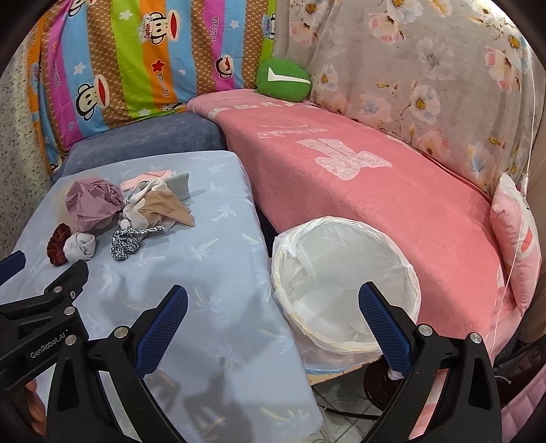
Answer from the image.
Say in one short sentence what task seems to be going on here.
Someone seems to be using a gripper to clear crumpled items off a table and into a bin.
nearer the camera? the surface at (319, 216) or the surface at (130, 333)
The surface at (130, 333).
Please report the distance between the lens and the white-lined bin near (345, 283). (Unit: millimetres) A rough figure will do.
462 mm.
In this photo, does the pink-covered sofa near (375, 181) lie less than 250 mm from the point the shot was taken from?
No.
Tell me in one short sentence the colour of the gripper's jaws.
The gripper's jaws are black with blue pads.
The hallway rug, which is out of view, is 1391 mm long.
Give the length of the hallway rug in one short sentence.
The hallway rug is 1391 mm long.
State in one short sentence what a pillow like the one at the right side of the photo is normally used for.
It is normally used for resting the head on or leaning against.
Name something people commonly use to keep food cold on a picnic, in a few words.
A cooler with ice packs
